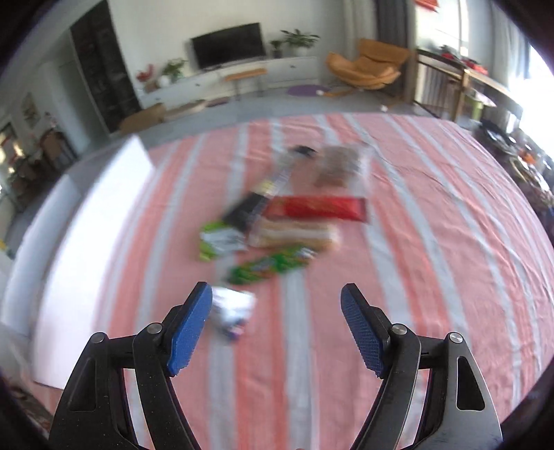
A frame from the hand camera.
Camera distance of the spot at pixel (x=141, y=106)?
2210mm.
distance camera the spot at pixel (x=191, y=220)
291mm.
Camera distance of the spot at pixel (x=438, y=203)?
251mm.
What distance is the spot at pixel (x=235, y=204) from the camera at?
270mm.
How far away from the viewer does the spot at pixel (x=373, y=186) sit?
287mm.
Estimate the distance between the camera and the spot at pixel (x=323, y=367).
158mm.
